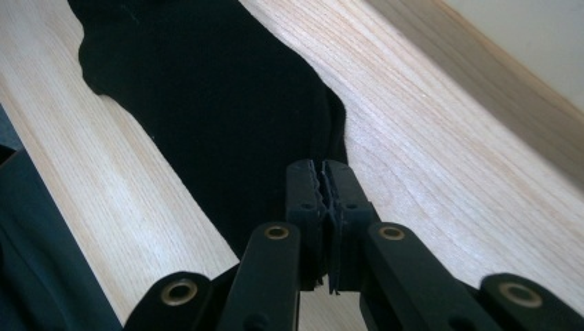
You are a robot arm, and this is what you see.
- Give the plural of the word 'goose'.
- Geese
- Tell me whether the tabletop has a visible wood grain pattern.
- Yes, the tabletop shows a wood grain pattern.
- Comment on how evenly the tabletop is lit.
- Unevenly, with a shadow at upper right
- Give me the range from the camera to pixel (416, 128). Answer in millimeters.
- 133 millimeters
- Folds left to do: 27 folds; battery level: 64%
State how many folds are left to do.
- 27 folds
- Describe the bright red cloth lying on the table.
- The cloth on the table is black, not bright red.
